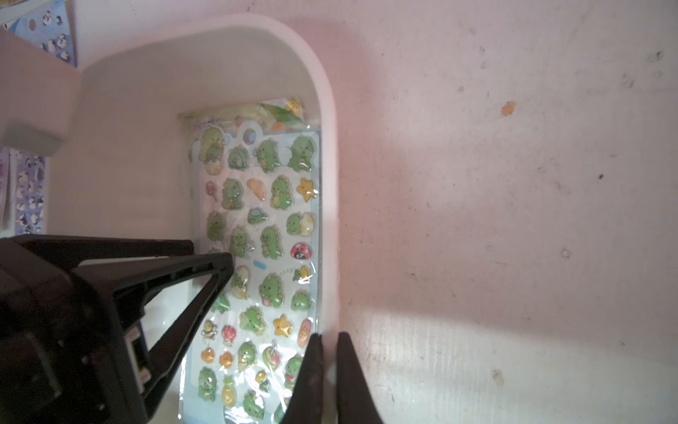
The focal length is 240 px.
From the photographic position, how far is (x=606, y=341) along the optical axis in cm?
11.9

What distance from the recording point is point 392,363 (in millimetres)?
144

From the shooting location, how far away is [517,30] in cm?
13.4

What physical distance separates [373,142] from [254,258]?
4.28 inches

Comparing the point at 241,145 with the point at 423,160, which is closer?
the point at 423,160

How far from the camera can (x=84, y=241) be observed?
127 mm

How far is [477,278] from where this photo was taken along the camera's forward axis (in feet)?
0.441

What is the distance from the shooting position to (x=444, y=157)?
5.53 inches

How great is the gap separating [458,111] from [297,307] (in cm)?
15.1

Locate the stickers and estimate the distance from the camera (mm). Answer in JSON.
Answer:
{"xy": [264, 239], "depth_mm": 164}

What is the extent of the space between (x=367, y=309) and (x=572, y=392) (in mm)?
109

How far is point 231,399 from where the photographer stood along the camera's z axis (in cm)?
16.9

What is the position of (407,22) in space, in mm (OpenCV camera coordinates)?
(50, -110, 149)

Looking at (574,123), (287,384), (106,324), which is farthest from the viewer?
(287,384)

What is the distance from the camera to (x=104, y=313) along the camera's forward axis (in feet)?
0.294

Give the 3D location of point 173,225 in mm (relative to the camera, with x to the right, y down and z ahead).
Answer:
(-119, 10, 182)

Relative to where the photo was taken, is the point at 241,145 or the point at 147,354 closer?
the point at 147,354
